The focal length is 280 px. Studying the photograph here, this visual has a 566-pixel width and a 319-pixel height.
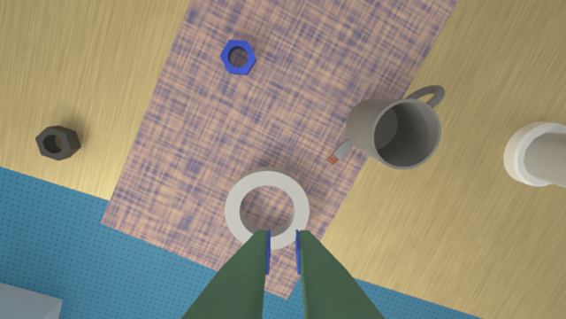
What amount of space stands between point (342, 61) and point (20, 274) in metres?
1.77

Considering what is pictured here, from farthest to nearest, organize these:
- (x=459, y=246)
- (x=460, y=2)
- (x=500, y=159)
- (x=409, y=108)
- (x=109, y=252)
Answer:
(x=109, y=252), (x=459, y=246), (x=500, y=159), (x=460, y=2), (x=409, y=108)

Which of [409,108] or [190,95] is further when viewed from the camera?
[190,95]

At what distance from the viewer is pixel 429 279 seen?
443 millimetres

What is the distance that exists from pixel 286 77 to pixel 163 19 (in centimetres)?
16.9

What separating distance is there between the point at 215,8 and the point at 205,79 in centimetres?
8.6

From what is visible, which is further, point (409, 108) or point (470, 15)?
point (470, 15)

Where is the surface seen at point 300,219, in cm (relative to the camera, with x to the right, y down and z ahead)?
(2.4, 8.2, 38.5)

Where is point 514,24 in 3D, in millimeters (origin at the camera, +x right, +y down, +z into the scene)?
(302, -176, 365)

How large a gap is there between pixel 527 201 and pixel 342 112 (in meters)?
0.32

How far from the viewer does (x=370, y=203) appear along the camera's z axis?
1.347ft

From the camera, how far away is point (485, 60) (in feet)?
1.22

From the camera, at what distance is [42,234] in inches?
50.77

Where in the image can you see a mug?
(397, 128)

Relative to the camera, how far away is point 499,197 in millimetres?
417

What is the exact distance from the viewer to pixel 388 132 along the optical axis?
0.38 m

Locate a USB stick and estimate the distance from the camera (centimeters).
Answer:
[340, 151], 38.5 centimeters

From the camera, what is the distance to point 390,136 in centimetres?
38.6

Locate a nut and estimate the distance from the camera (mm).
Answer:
(228,52), 341 mm

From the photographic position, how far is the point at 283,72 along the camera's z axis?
0.37m
